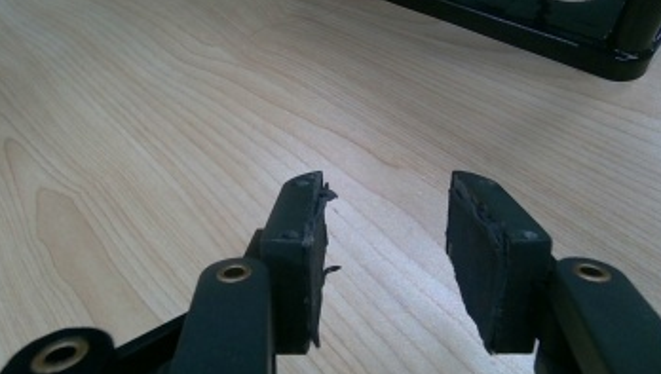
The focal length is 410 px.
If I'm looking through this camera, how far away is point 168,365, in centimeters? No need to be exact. about 7 centimeters
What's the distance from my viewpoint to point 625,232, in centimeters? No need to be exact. about 15 centimeters
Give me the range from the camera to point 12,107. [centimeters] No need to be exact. about 28 centimeters
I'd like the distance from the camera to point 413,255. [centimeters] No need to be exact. about 16 centimeters
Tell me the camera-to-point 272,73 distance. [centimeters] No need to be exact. about 24 centimeters
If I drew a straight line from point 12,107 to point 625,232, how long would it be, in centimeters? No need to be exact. about 36 centimeters
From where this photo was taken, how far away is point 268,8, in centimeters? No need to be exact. about 28 centimeters
